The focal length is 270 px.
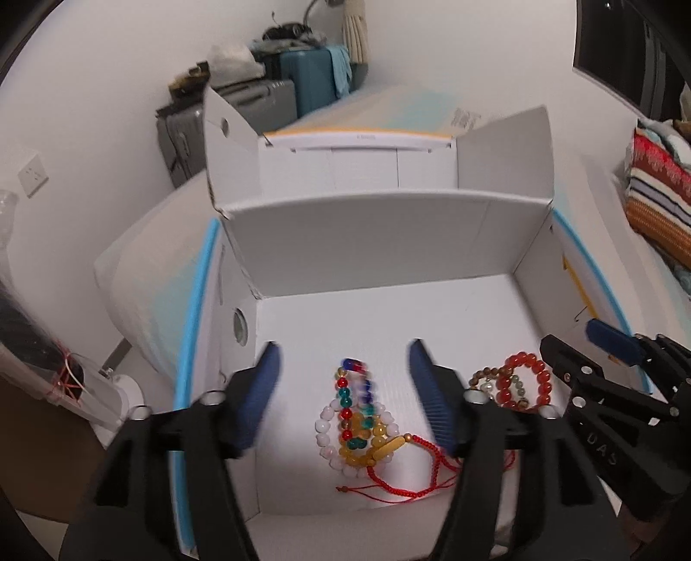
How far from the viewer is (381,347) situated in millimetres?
250

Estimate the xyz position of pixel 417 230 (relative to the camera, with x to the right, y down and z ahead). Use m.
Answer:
(0.067, -0.049, 0.232)

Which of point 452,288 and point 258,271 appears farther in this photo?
point 452,288

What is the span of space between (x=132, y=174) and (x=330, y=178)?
2.285ft

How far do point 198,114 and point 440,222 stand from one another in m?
0.651

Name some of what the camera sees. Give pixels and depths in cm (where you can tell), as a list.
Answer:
- multicolored bead bracelet (355,399)
- white cardboard box (389,242): 24.0 cm

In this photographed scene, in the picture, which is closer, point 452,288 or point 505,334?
point 505,334

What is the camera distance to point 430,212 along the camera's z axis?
21.8 cm

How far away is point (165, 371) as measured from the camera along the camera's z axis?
10.51 inches

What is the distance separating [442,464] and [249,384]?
0.191m

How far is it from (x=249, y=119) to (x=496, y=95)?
1.021m

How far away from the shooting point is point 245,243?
0.216 metres

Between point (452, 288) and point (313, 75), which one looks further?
point (313, 75)

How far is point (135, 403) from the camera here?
0.621 m

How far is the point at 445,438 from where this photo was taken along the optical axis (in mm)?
68

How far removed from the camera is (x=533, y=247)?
25.7 cm

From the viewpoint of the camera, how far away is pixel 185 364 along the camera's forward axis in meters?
0.118

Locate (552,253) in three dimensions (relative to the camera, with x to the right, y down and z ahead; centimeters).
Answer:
(22.9, -3.4, 22.5)
